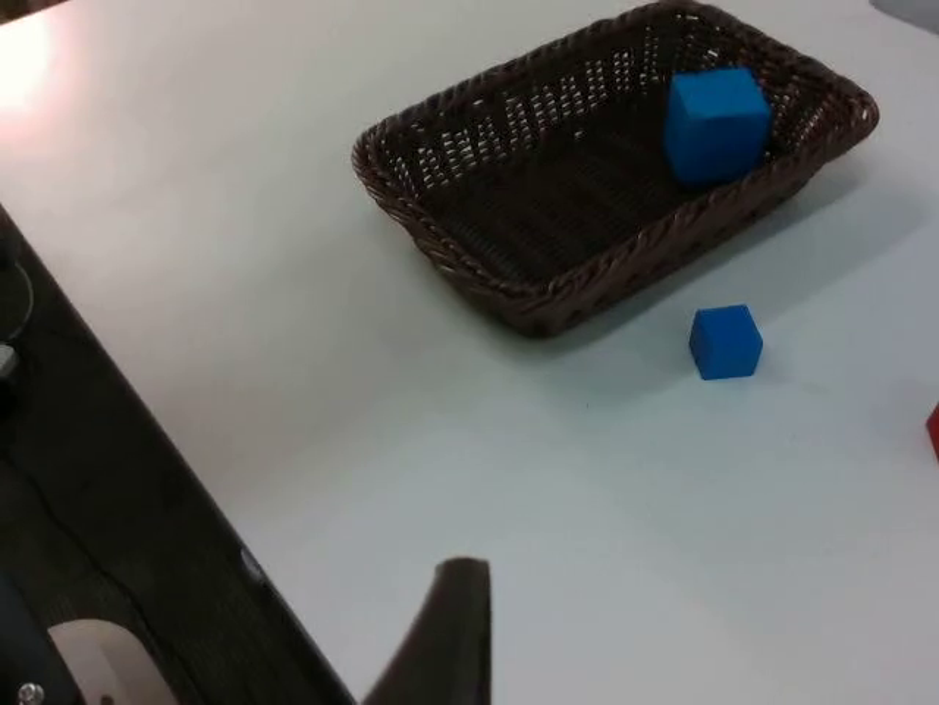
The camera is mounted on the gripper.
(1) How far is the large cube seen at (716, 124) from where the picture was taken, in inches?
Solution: 22.2
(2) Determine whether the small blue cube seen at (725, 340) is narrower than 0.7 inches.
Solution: Nope
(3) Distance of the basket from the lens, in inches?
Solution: 19.1
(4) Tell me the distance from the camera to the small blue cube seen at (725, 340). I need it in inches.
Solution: 19.5
